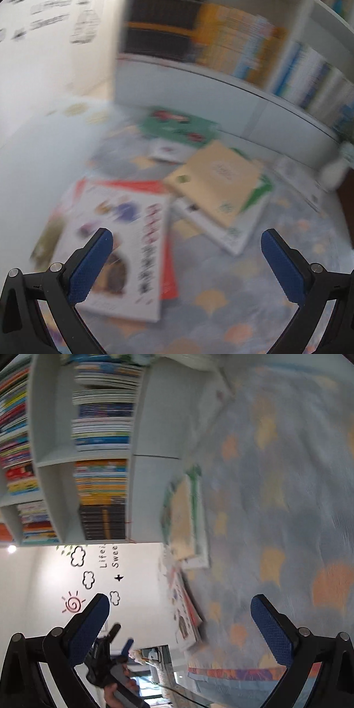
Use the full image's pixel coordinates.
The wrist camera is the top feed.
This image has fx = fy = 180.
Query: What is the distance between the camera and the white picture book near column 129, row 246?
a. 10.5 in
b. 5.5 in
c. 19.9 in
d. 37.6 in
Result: a. 10.5 in
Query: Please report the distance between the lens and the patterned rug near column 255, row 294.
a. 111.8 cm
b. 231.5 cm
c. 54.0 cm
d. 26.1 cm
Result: d. 26.1 cm
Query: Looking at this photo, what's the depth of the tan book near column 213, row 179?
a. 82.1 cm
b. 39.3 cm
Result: b. 39.3 cm
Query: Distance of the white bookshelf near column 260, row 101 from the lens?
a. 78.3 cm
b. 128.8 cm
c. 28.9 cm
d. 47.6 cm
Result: d. 47.6 cm
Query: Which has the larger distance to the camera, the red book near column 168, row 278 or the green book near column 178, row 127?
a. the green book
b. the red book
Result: a. the green book
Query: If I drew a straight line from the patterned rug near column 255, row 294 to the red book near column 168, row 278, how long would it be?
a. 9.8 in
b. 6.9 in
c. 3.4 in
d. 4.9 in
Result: b. 6.9 in
